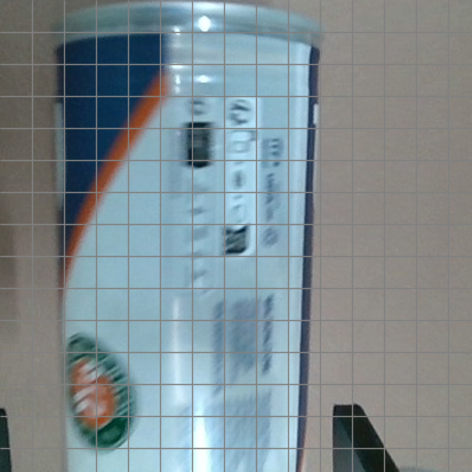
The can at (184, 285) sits 5.8 centimeters from the gripper's fingertips.
